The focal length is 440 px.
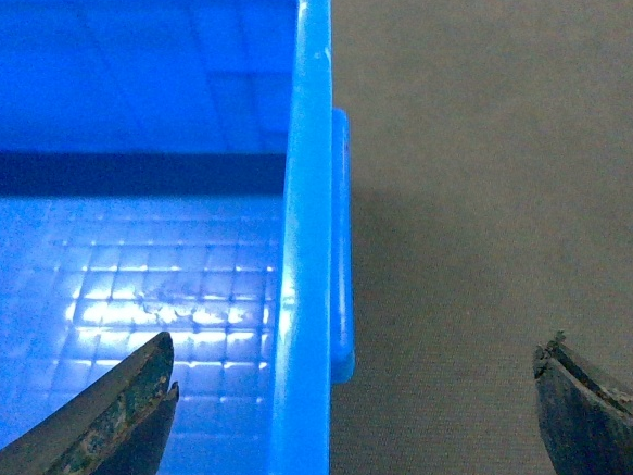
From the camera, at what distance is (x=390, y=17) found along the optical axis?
1.634 feet

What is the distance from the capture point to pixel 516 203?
0.347 metres

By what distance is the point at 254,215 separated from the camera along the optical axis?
1.085 feet

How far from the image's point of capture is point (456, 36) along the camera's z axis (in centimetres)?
47.7

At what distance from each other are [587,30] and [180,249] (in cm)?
48.6

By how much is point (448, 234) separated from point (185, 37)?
22.4 cm

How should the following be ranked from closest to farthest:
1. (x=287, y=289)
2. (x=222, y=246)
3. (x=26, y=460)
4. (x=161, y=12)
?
1. (x=26, y=460)
2. (x=287, y=289)
3. (x=161, y=12)
4. (x=222, y=246)

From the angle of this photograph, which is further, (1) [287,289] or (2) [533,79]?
(2) [533,79]

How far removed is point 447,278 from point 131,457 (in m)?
0.264

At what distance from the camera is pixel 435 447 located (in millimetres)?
248

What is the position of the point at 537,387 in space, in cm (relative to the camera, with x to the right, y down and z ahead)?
(5.1, 3.4, 9.9)

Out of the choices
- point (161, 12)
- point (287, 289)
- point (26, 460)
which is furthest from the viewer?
point (161, 12)

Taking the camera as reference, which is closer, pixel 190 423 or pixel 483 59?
pixel 190 423

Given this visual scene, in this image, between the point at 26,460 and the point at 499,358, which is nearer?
the point at 26,460

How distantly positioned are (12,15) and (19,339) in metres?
0.200

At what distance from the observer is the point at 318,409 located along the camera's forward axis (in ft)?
0.343

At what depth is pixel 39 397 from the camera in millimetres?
266

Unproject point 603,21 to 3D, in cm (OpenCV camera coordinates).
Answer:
(31.8, -24.0, 48.7)

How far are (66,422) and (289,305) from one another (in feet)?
0.198

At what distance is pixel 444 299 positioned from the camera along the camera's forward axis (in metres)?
0.300

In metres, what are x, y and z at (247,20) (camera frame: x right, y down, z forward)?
(-0.038, -0.119, 0.239)

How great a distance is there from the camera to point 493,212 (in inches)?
13.46

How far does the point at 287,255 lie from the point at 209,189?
233mm
